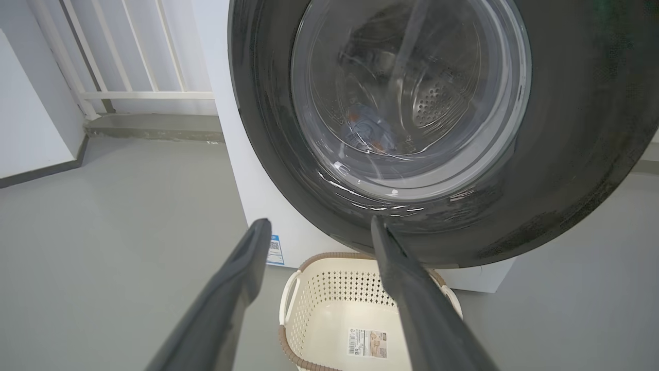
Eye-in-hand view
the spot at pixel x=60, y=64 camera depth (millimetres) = 1157
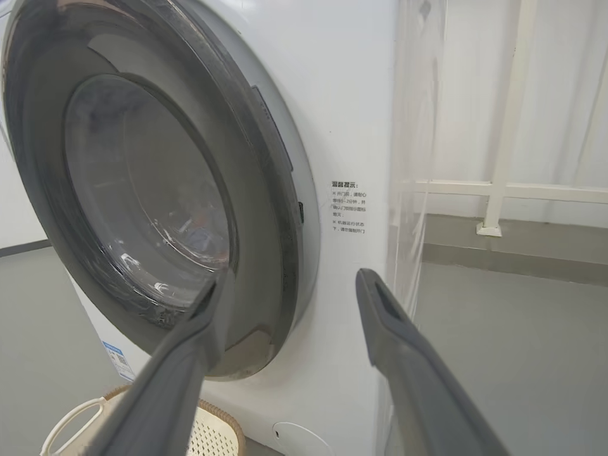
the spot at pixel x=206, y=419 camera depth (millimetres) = 469
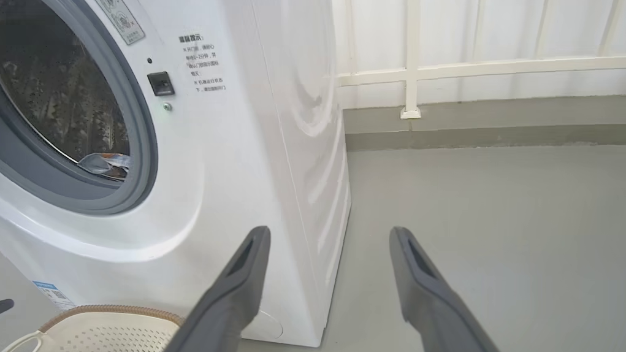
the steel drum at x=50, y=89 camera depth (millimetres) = 508
